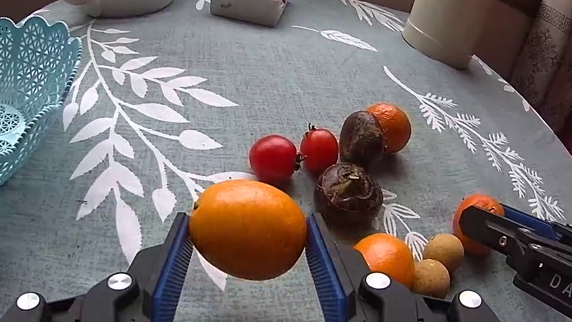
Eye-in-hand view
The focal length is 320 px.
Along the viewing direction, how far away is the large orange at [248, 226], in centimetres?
About 10.3 centimetres.
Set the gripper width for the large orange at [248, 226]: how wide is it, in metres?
About 0.041 metres.
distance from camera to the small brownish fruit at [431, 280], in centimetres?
About 12.9 centimetres.
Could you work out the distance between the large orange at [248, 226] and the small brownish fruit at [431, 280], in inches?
About 4.1 inches.
